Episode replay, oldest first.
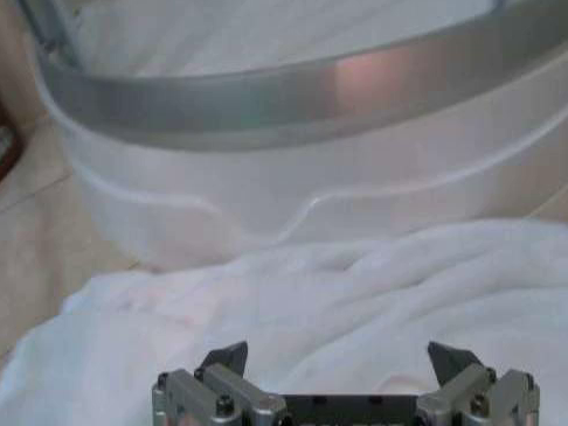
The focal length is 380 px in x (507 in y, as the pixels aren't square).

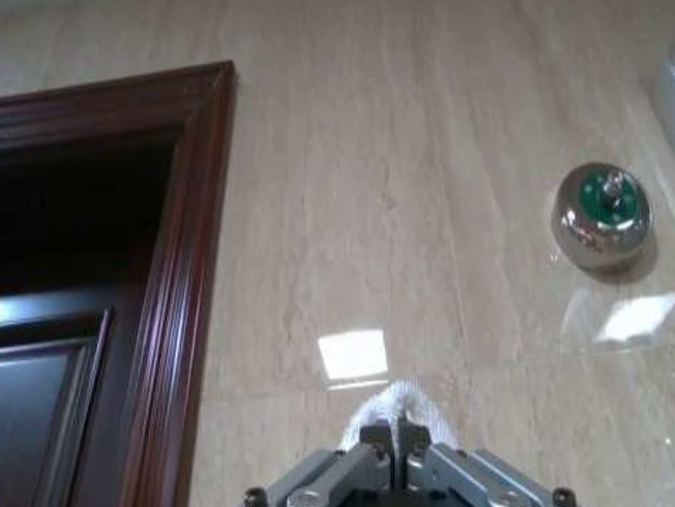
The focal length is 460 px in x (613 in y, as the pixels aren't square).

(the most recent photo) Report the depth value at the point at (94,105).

63.3 cm

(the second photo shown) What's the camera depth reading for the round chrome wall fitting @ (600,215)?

42.3 cm

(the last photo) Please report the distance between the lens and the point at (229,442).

40.4 cm

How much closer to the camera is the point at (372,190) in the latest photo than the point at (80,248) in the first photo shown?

13.6 cm

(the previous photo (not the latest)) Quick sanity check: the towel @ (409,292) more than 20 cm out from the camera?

Yes

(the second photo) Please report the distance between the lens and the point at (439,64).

60.4 cm

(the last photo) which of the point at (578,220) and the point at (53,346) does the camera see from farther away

The point at (53,346)

